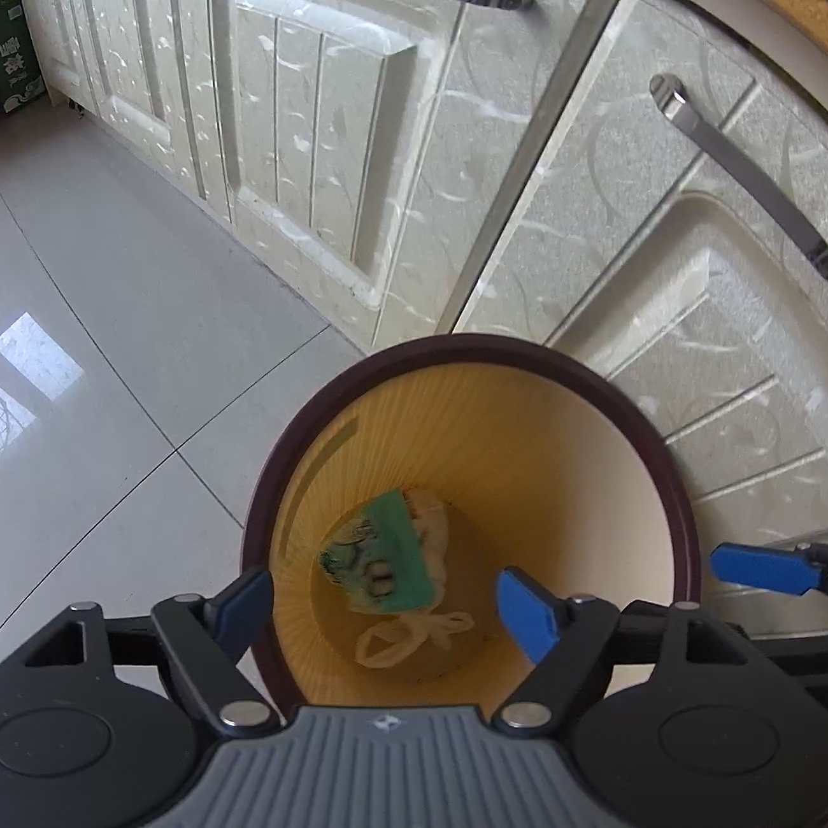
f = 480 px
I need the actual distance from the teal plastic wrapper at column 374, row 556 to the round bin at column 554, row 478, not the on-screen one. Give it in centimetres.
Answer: The actual distance between the teal plastic wrapper at column 374, row 556 and the round bin at column 554, row 478 is close to 16.2cm.
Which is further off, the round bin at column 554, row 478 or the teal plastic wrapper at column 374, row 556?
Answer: In terms of distance to the camera, between the round bin at column 554, row 478 and the teal plastic wrapper at column 374, row 556 the larger belongs to the teal plastic wrapper.
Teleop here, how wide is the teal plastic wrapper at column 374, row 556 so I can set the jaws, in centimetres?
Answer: Edge to edge, the teal plastic wrapper at column 374, row 556 spans 8.3cm.
